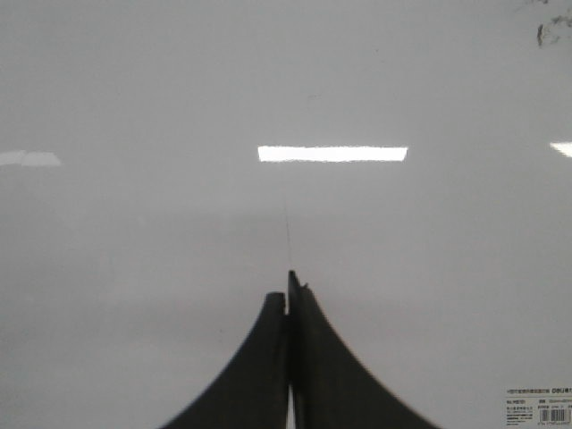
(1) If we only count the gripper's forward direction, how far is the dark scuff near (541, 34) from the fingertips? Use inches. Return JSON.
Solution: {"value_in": 9.0}
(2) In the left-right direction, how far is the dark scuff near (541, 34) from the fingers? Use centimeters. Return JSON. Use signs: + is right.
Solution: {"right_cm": 17.2}
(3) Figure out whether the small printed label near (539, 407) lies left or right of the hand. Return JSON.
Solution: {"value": "right"}
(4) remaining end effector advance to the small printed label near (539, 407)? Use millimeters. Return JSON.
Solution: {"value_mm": 145}
